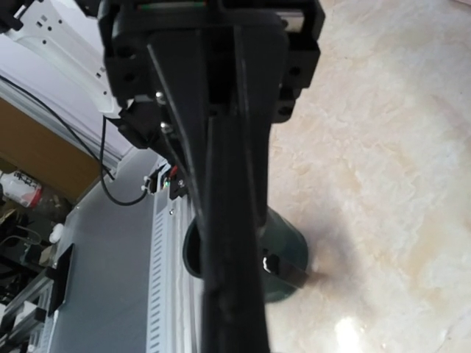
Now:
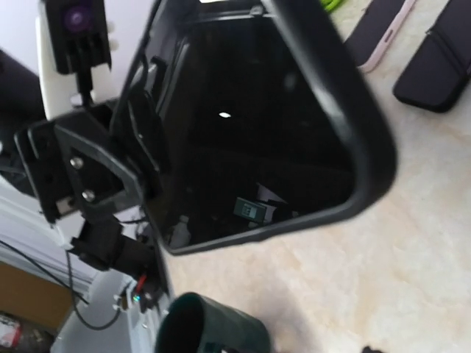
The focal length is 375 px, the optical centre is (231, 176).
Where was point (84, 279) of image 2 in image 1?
[114, 155]
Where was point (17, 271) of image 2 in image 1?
[47, 135]
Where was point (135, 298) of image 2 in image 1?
[166, 183]
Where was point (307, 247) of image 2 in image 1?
[371, 171]
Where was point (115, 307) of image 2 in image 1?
[143, 188]
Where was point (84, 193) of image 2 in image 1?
hidden
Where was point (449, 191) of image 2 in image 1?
out of view
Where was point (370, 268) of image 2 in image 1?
[439, 211]
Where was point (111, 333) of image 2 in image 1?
[133, 213]
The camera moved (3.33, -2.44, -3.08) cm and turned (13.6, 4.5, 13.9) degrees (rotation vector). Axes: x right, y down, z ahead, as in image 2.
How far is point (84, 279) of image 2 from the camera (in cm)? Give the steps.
Same point in image 1: (114, 155)
Lens distortion: too large to triangulate
Estimated depth: about 87.7 cm
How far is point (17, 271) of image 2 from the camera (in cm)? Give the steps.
Same point in image 1: (47, 135)
Lens distortion: too large to triangulate
Estimated depth: about 144.1 cm
